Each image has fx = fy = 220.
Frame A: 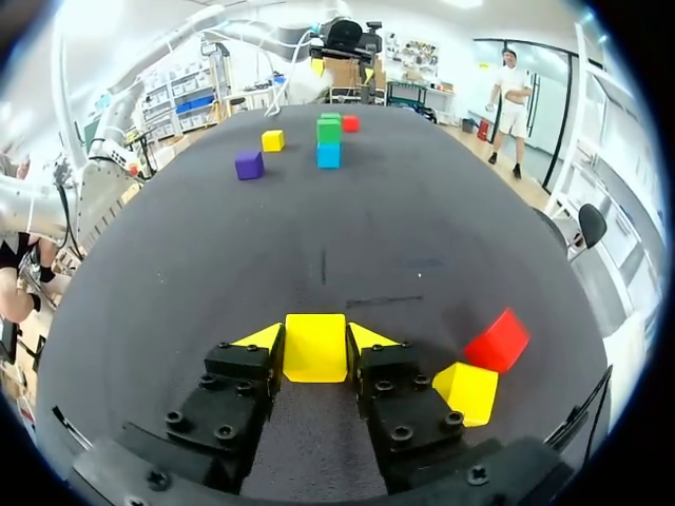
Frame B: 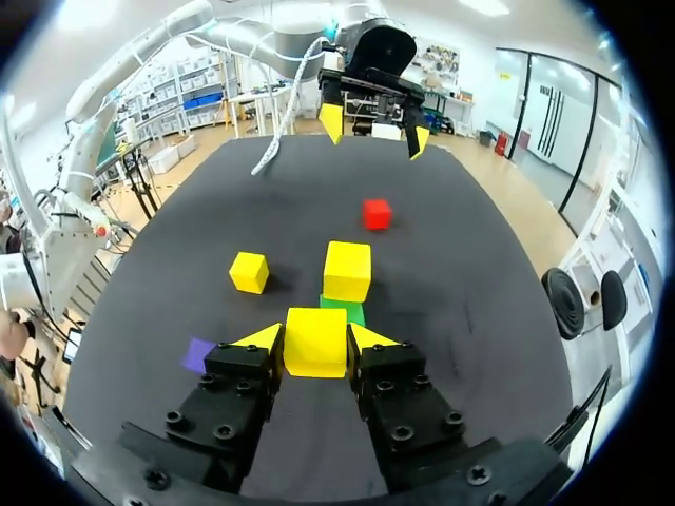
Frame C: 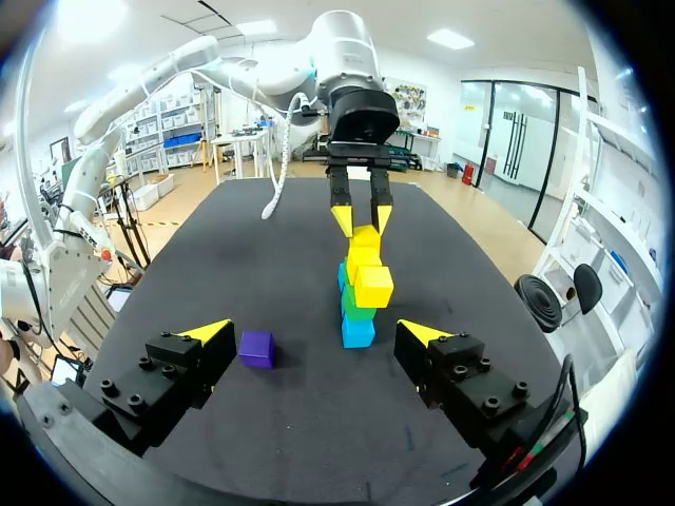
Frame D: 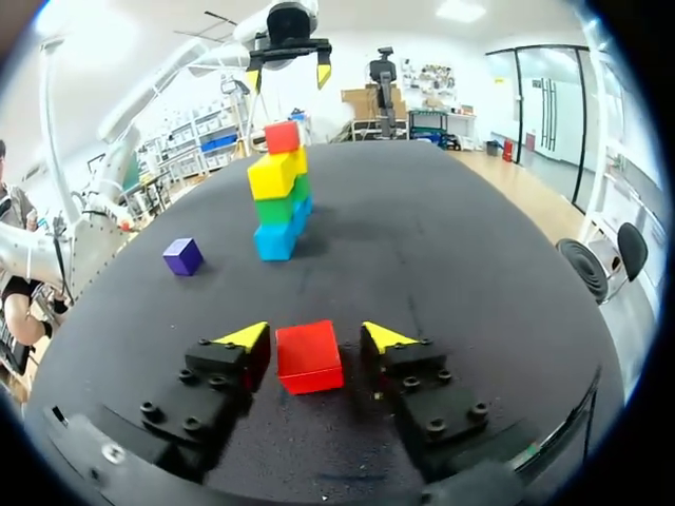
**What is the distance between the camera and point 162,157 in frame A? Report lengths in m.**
roughly 2.25 metres

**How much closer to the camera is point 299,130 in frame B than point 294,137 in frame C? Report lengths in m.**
0.75 metres

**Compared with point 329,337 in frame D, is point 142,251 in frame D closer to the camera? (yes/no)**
no

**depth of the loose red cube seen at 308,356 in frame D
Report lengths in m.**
roughly 0.10 metres

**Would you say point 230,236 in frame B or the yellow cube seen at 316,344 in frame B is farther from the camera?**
point 230,236 in frame B

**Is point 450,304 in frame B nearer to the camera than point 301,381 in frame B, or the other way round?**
point 301,381 in frame B

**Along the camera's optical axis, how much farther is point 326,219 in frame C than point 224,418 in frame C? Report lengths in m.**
roughly 0.33 metres

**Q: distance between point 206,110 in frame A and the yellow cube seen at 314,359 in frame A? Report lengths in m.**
roughly 5.00 metres

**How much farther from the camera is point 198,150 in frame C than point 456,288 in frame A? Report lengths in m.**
3.50 metres

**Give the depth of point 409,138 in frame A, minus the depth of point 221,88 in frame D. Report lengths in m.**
-2.73 metres

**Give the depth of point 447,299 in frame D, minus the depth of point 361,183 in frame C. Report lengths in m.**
-0.54 metres

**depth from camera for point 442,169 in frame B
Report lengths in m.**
roughly 0.45 metres

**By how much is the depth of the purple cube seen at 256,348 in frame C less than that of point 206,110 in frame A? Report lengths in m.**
3.28 metres

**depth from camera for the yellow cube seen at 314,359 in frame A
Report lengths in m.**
roughly 0.09 metres

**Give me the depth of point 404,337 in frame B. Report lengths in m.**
roughly 0.19 metres

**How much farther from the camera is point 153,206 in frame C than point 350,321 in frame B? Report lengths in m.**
2.17 metres

